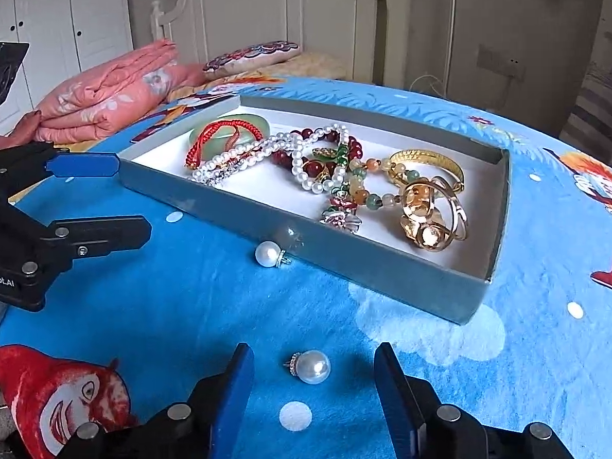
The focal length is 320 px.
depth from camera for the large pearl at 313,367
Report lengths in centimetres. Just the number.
11.8
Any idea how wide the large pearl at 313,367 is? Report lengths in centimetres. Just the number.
1.4
